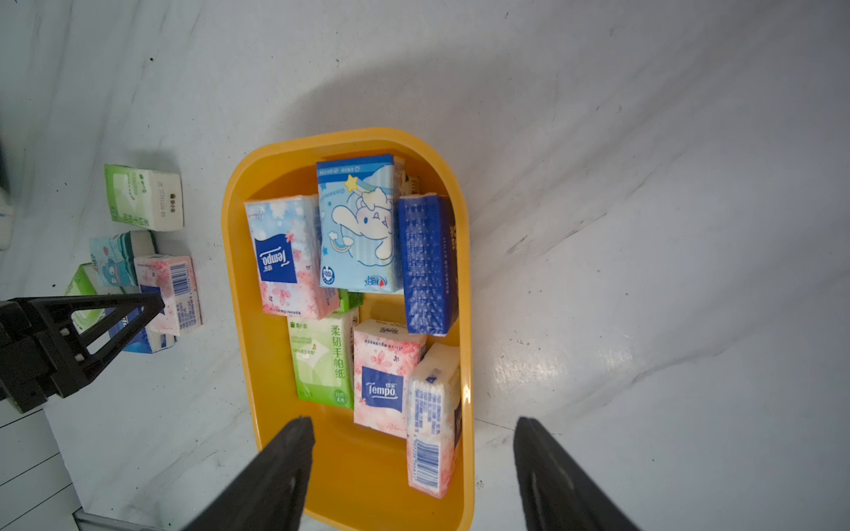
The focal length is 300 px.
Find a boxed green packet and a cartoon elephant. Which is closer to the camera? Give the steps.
Boxed green packet: at (320, 338), depth ≈ 22.8 cm
Cartoon elephant: at (370, 222), depth ≈ 16.6 cm
Depths: 16.6 < 22.8
Closer: cartoon elephant
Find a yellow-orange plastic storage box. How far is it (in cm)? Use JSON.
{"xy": [361, 494], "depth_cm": 22.5}
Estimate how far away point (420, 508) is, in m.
0.21
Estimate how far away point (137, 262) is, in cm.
29.9
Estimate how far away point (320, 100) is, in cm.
22.7
